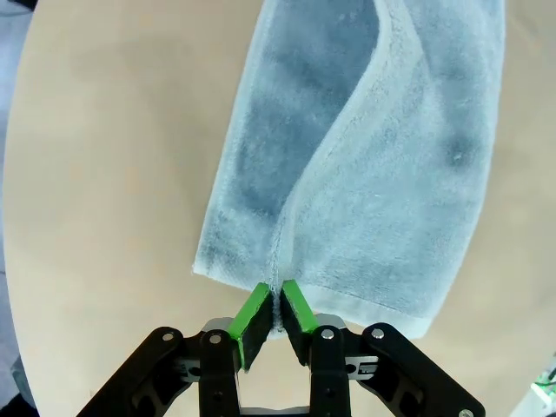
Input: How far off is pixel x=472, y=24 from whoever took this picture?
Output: around 15.9 centimeters
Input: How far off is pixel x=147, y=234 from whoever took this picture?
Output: around 19.7 centimeters
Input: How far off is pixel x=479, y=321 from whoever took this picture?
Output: around 22.1 centimeters
